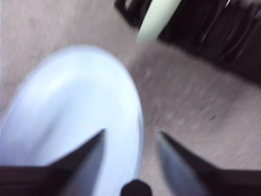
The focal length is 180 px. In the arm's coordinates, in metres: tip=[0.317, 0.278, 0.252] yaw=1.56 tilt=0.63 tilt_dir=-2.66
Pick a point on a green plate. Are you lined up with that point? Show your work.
Green plate: pixel (157, 18)
Where the gripper would land if lowered vertically: (171, 131)
Error right in the image ≈ 0.004 m
Error up in the image ≈ 0.137 m
Image right, in the arm's axes = (cos(yaw), sin(yaw)) = (cos(1.56), sin(1.56)) = (0.011, 1.000)
Image up, in the arm's axes = (-sin(yaw), cos(yaw)) = (-1.000, 0.011)
Move = error right × image right + error up × image up = 0.004 × (0.011, 1.000) + 0.137 × (-1.000, 0.011) = (-0.137, 0.006) m
Target = tip + move = (0.317, 0.278) + (-0.137, 0.006) = (0.180, 0.284) m
Distance to move = √((-0.137)² + 0.006²) = 0.137 m
Lined up (within 0.02 m)? 0.137 ≥ 0.02, so no
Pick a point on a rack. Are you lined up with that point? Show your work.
Rack: pixel (228, 36)
Where the gripper would land if lowered vertically: (171, 131)
Error right in the image ≈ 0.103 m
Error up in the image ≈ 0.161 m
Image right, in the arm's axes = (cos(yaw), sin(yaw)) = (cos(1.56), sin(1.56)) = (0.011, 1.000)
Image up, in the arm's axes = (-sin(yaw), cos(yaw)) = (-1.000, 0.011)
Move = error right × image right + error up × image up = 0.103 × (0.011, 1.000) + 0.161 × (-1.000, 0.011) = (-0.160, 0.105) m
Target = tip + move = (0.317, 0.278) + (-0.160, 0.105) = (0.157, 0.383) m
Distance to move = √((-0.160)² + 0.105²) = 0.191 m
Lined up (within 0.02 m)? 0.191 ≥ 0.02, so no
